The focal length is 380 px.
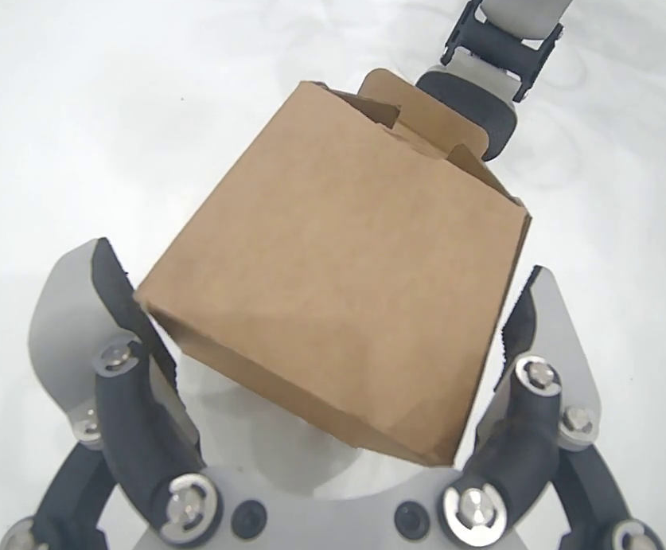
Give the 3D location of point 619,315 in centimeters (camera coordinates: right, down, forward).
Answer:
(16.4, 2.3, 21.2)

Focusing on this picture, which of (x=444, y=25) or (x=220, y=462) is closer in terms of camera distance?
(x=220, y=462)

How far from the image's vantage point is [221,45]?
21.4 centimetres

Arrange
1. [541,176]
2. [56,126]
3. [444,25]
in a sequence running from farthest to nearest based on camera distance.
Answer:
[444,25]
[541,176]
[56,126]

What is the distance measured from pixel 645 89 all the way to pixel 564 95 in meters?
0.104

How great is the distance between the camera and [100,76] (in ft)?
0.619

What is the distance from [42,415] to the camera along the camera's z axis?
0.136 metres

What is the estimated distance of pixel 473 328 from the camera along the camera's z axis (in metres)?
0.103

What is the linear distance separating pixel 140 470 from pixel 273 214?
0.061 metres

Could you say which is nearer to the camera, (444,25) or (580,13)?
(444,25)

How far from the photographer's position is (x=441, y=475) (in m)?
0.064

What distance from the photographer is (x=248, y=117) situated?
20.1cm

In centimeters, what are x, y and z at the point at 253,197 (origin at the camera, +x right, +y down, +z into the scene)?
(-2.1, -2.0, 9.9)

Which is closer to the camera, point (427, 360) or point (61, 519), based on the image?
point (61, 519)

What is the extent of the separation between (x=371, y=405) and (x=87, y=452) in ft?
0.209

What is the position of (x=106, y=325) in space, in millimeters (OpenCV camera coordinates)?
(-51, 11, 85)

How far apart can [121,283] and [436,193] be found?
90mm

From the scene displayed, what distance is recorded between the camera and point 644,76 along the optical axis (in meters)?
0.311

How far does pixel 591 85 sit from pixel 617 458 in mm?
272

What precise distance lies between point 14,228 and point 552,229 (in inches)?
10.78

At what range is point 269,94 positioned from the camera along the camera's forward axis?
20.9 centimetres

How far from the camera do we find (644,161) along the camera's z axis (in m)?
0.269

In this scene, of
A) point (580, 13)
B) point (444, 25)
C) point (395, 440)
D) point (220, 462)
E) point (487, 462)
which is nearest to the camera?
point (487, 462)
